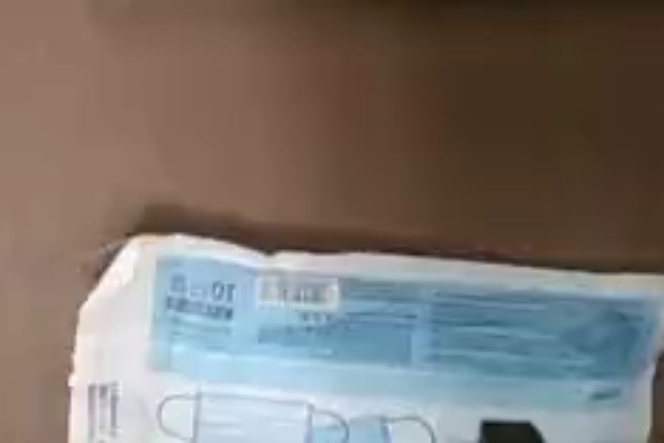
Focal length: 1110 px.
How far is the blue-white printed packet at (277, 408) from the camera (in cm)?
46.0
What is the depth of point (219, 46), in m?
0.439
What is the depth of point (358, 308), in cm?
44.1
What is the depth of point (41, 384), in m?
0.461
